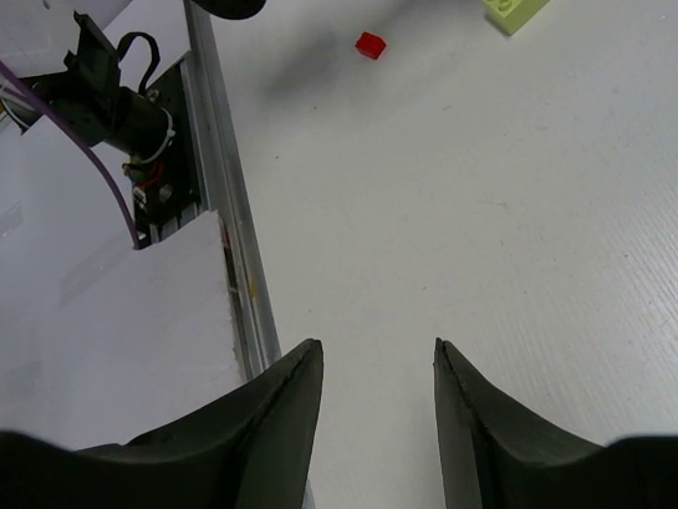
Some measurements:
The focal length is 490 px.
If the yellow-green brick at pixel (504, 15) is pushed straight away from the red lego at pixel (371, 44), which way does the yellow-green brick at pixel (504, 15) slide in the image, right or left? right
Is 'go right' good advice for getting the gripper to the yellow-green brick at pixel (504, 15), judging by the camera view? yes
